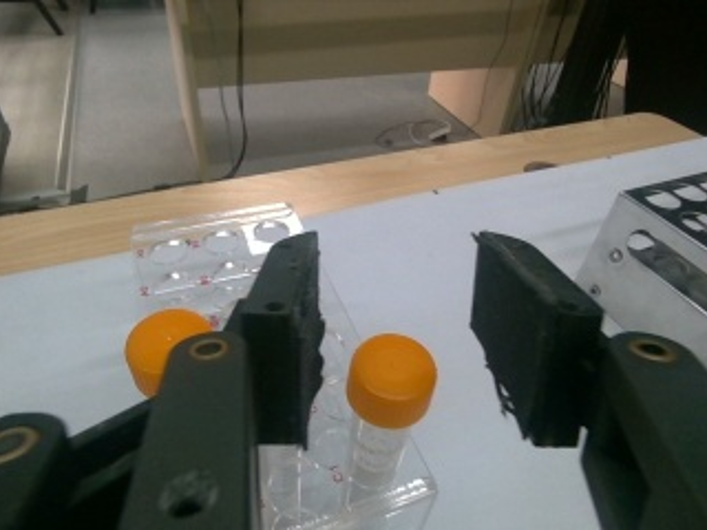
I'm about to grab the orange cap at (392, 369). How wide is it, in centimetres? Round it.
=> 2 centimetres
